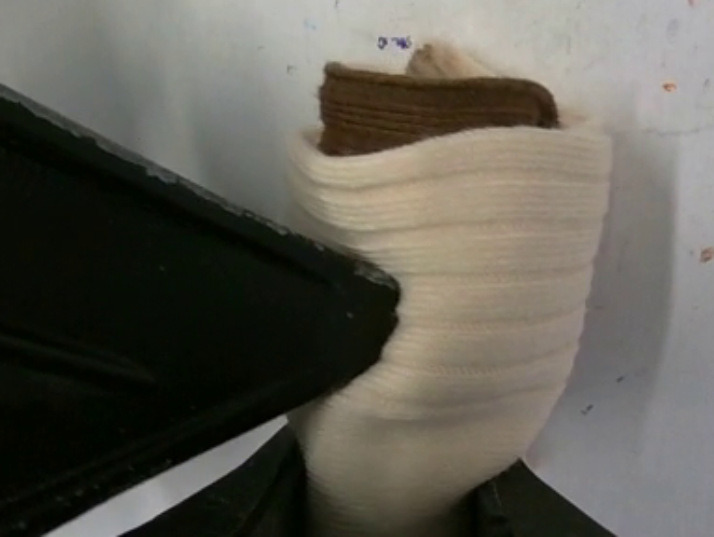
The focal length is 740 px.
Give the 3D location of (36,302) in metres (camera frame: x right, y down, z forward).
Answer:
(-0.034, 0.004, 0.081)

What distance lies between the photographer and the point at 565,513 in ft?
0.28

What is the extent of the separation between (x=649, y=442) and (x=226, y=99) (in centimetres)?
10.6

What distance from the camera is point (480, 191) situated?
0.324 ft

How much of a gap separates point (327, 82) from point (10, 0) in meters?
0.10

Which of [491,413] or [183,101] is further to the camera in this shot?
[183,101]

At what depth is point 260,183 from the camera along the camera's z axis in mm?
155

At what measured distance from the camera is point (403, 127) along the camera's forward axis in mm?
104

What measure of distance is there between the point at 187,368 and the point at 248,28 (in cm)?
7.6

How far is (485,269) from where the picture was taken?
0.330 feet

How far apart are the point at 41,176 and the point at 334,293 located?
0.04 metres

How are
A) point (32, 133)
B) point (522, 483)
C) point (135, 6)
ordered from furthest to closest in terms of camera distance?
point (135, 6)
point (522, 483)
point (32, 133)

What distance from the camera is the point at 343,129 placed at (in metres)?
0.11

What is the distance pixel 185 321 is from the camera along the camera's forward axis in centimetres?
8.9

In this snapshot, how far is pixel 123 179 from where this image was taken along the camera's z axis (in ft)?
0.27

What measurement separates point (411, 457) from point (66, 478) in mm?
47

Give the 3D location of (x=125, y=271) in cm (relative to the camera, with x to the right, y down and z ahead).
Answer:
(-2.6, 0.0, 8.5)

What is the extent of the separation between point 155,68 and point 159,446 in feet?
0.30

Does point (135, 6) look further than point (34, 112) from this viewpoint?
Yes

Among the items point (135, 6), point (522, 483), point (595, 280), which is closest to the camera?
point (522, 483)

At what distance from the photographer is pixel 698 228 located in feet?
0.38

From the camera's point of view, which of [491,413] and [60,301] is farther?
[491,413]

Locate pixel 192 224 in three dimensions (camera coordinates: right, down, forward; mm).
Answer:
(-19, -5, 88)
